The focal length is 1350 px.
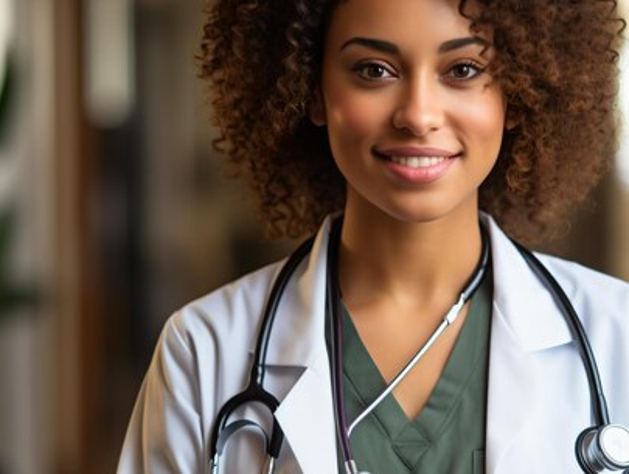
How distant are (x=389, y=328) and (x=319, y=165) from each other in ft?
0.63

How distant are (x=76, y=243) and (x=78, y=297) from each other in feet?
0.80

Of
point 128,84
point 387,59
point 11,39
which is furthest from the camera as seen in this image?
point 128,84

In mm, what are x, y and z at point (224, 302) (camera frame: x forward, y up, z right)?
(1218, -59, -81)

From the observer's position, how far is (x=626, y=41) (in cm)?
128

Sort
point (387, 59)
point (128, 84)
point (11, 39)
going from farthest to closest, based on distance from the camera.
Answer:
1. point (128, 84)
2. point (11, 39)
3. point (387, 59)

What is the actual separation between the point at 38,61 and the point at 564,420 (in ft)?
14.6

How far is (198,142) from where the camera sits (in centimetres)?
912

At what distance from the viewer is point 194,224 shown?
9.16 metres

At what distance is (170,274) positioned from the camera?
875 centimetres

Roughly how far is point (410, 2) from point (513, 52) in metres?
0.10

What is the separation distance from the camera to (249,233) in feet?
27.2

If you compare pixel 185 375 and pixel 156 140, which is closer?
pixel 185 375

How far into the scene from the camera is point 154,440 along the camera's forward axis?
1.17 meters

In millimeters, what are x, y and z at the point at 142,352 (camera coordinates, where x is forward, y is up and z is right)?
(8112, -685, -1027)

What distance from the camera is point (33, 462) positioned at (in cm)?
469

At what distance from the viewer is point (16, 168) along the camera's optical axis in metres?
4.51

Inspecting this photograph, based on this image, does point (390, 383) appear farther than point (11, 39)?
No

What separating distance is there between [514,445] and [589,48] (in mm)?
366

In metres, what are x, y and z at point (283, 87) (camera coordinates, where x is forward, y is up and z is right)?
(1.20, 0.13, -0.03)

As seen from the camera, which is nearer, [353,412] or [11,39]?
[353,412]

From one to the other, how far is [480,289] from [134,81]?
714 centimetres

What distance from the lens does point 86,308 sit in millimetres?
6253
